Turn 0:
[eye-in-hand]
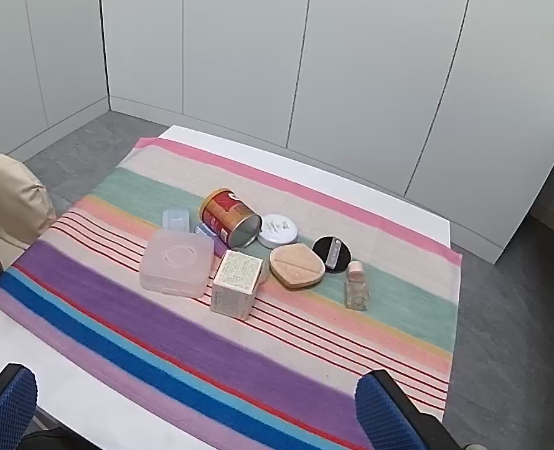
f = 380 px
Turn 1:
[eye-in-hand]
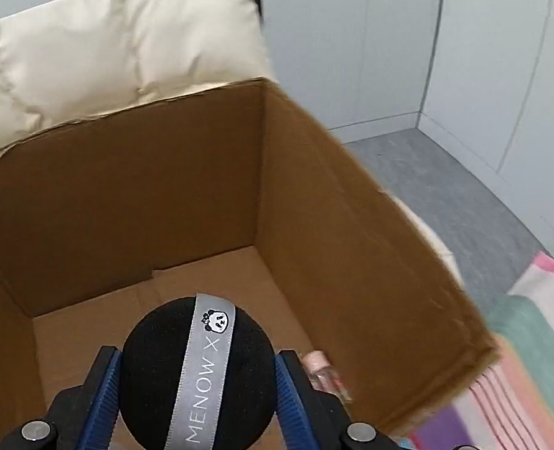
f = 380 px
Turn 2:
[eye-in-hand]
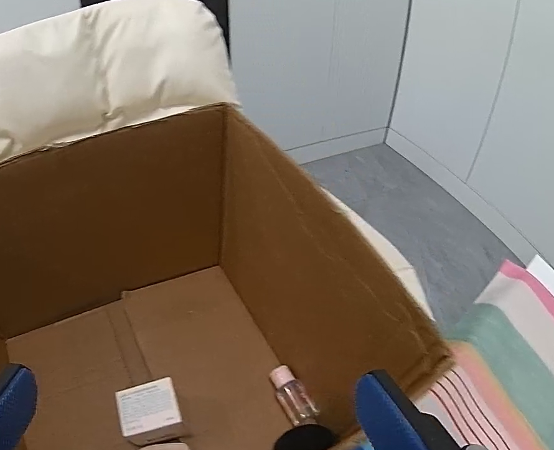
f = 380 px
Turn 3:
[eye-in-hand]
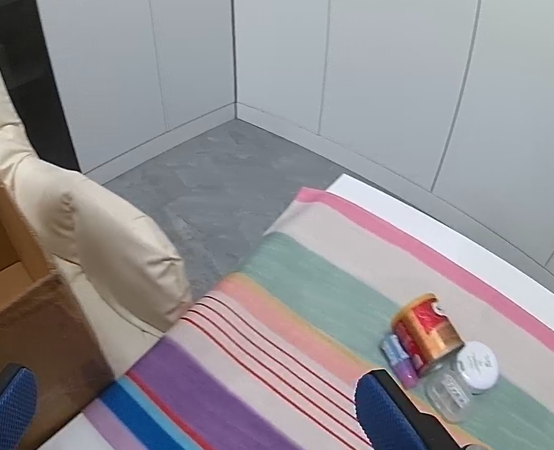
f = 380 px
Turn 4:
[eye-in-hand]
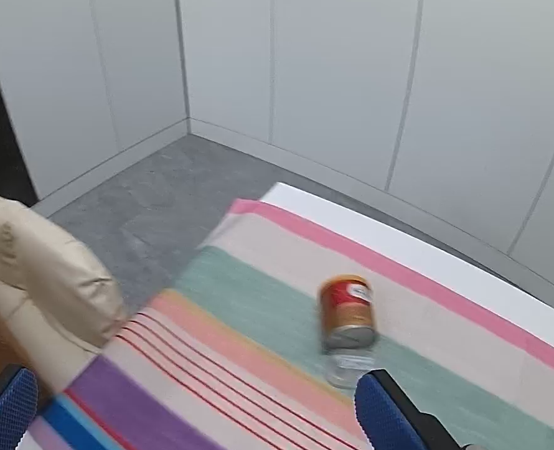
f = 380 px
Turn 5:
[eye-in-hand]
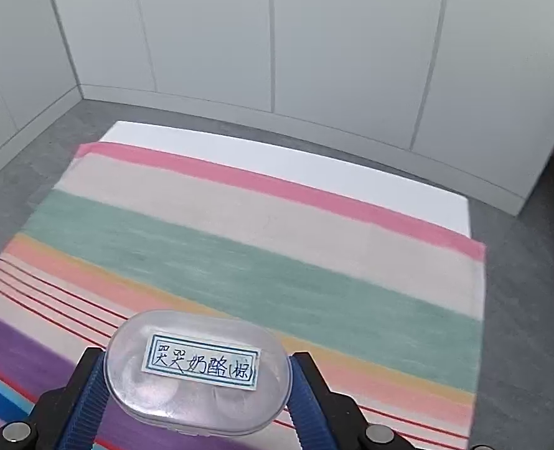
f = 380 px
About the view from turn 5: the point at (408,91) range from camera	103 centimeters.
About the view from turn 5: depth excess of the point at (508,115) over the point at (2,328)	62 centimeters.
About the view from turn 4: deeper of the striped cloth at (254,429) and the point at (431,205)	The point at (431,205).
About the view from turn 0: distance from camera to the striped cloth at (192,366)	36 centimeters.
